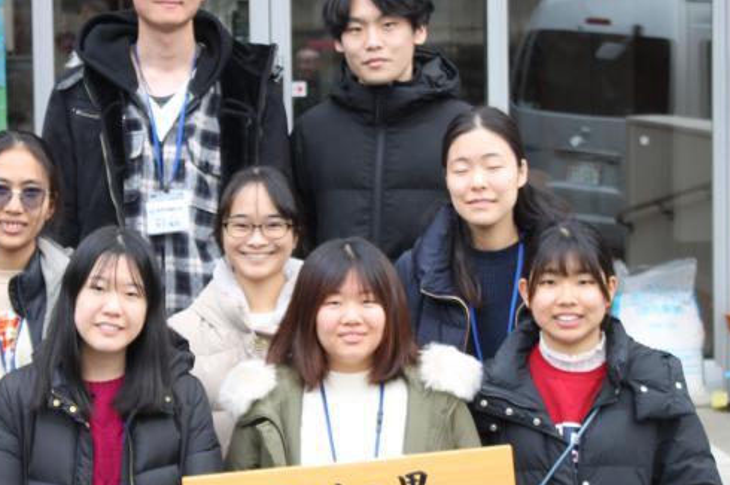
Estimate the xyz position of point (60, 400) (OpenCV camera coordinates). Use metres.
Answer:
(-0.58, 0.30, 3.76)

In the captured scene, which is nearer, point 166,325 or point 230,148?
point 166,325

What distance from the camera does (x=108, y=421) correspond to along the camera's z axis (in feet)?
12.5

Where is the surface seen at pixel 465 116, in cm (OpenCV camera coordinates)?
(21, -26, 418)

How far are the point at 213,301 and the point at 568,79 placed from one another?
180 inches

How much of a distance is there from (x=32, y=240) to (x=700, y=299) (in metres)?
5.10

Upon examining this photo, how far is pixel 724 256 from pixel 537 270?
495 centimetres

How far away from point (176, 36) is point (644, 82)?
14.3 ft

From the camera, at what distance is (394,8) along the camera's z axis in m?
4.42

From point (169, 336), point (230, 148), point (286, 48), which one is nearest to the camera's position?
point (169, 336)

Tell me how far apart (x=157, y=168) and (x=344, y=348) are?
96 cm

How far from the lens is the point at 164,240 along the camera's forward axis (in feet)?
15.1

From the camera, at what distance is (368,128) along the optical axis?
457 cm

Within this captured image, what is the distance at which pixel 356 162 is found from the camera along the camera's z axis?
4568 mm

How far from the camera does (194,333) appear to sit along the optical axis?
4203 millimetres

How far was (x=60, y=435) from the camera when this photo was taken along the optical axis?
12.4ft

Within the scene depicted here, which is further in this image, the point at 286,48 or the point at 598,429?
the point at 286,48

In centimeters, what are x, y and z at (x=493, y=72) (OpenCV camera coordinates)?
(54, -72, 846)

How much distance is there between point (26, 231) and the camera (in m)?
4.15

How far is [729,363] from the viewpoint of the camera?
28.5 feet

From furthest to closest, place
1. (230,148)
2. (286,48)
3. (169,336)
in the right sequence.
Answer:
(286,48), (230,148), (169,336)

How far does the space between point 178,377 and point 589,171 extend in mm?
4986
